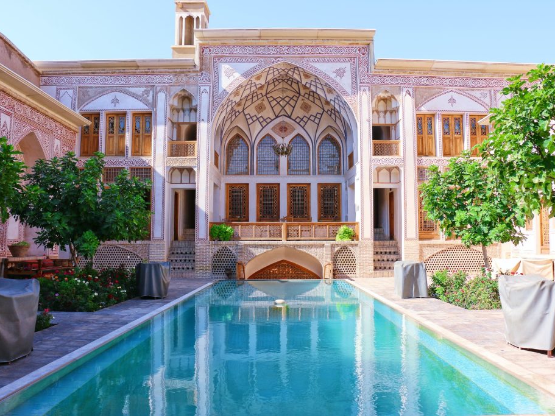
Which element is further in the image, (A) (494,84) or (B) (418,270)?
(A) (494,84)

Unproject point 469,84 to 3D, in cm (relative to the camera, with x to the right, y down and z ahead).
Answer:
(669, -429, 1594)

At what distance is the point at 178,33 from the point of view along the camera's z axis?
2001cm

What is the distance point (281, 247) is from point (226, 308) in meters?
6.33

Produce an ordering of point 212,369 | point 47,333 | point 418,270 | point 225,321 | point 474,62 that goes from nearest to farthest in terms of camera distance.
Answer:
1. point 212,369
2. point 47,333
3. point 225,321
4. point 418,270
5. point 474,62

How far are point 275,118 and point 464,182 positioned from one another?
1145 centimetres

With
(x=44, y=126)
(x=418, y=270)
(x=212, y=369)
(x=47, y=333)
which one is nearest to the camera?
(x=212, y=369)

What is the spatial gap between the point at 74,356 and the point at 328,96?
534 inches

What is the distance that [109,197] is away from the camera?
9267 mm

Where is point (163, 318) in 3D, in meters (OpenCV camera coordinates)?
(-1.91, 1.86, 7.78)

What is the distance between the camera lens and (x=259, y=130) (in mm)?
19488

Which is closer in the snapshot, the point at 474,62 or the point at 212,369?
the point at 212,369

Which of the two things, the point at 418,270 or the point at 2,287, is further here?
the point at 418,270

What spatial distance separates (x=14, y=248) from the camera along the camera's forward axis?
11.3m

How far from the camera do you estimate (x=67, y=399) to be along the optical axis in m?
4.01

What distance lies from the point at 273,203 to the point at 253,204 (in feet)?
2.86

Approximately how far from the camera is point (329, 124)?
19.2m

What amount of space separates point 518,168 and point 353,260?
11004mm

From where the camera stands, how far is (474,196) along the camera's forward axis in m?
8.97

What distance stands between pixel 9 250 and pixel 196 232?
18.7 feet

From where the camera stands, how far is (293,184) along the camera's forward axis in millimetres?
19240

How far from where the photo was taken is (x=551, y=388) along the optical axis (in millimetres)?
3842

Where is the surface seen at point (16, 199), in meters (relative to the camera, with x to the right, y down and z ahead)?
(-3.43, -0.11, 6.15)
